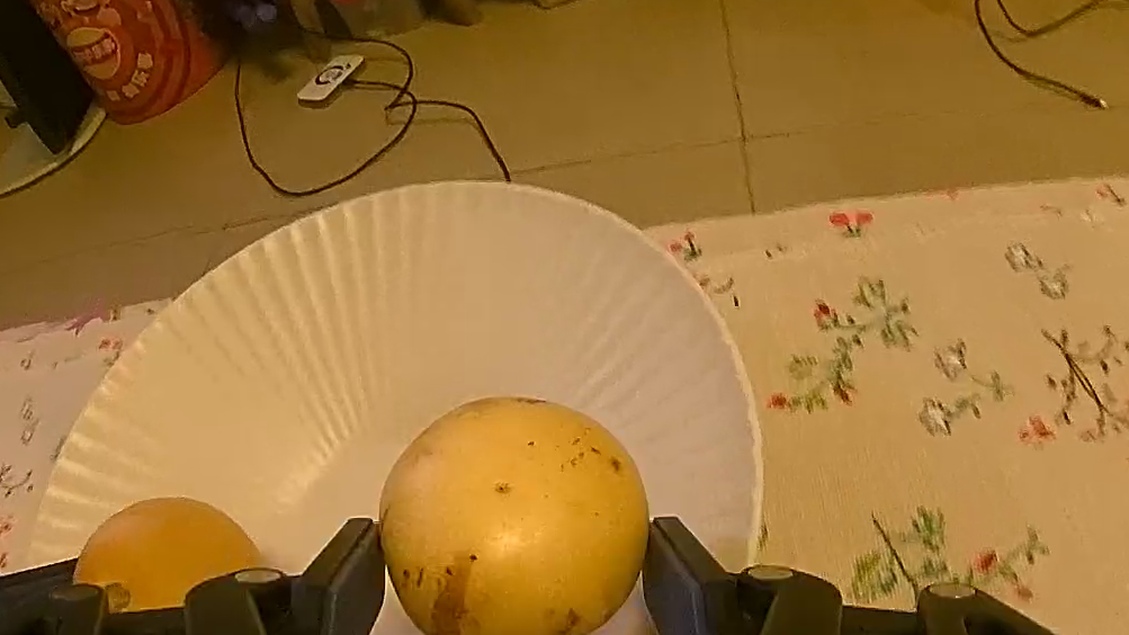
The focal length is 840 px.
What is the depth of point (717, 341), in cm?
19.6
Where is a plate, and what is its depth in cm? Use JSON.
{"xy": [271, 396], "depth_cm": 26.2}
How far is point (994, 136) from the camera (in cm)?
67.7
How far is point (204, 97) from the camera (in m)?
1.183
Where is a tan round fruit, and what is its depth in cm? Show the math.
Position in the image: (516, 513)
Endpoints: (381, 527), (646, 527)
Apparent size = 646 - 381 = 265 px
Actual size ≈ 4.3 cm
Depth = focal length * actual size / apparent size = 840 * 4.3 / 265 = 13.6 cm
